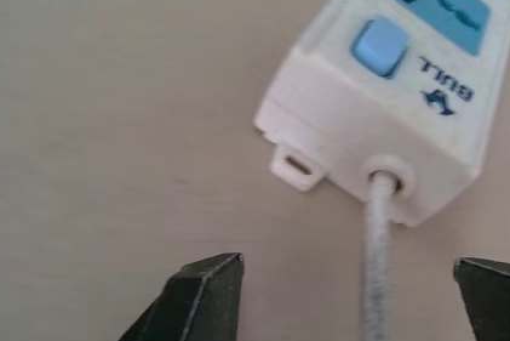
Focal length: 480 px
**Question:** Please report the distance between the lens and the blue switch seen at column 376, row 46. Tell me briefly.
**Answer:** It's roughly 5 inches from the lens.

